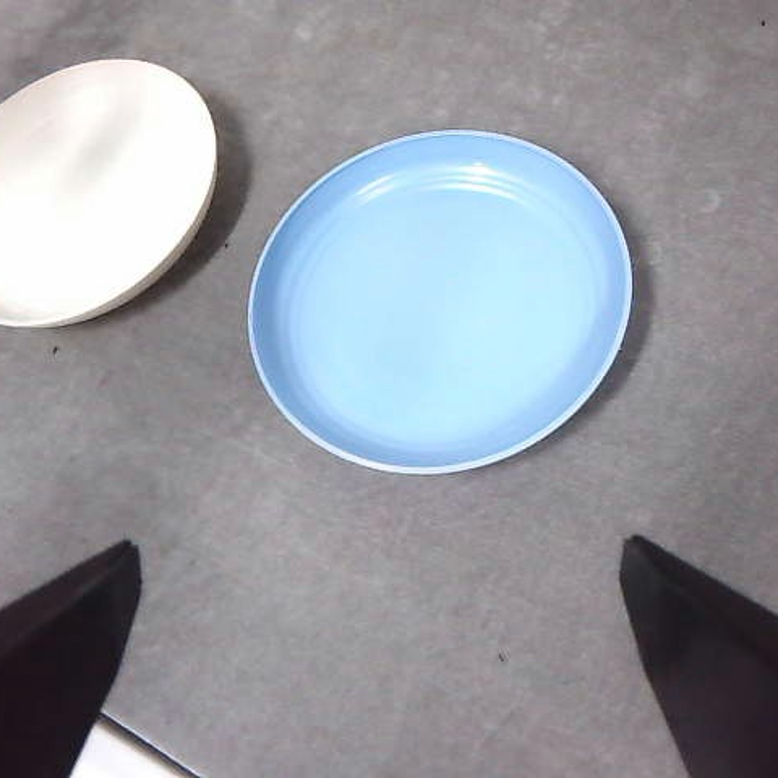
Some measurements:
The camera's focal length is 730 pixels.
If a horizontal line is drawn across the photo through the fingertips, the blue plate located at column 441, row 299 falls above it.
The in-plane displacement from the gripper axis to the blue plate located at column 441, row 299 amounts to 3.3 cm right and 2.8 cm down.
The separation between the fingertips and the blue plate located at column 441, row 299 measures 28.9 cm.
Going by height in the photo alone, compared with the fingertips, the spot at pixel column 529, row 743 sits lower.
